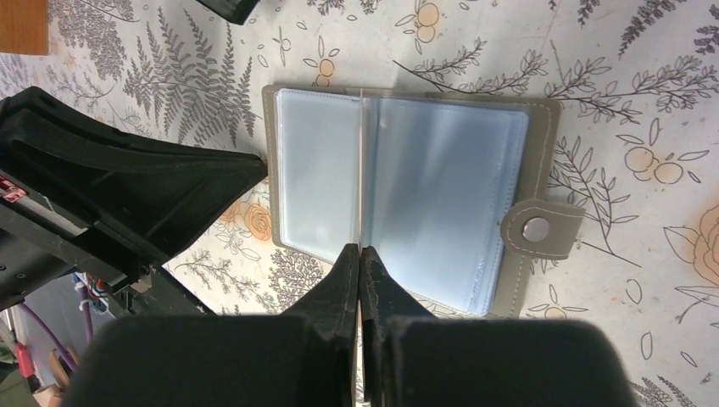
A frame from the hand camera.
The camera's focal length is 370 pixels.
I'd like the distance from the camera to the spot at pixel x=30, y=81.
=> Roughly 0.403 meters
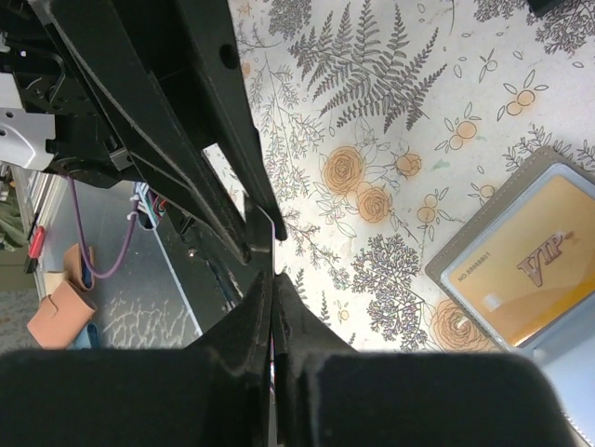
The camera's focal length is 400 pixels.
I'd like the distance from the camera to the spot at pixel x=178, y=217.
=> Roughly 0.473 meters
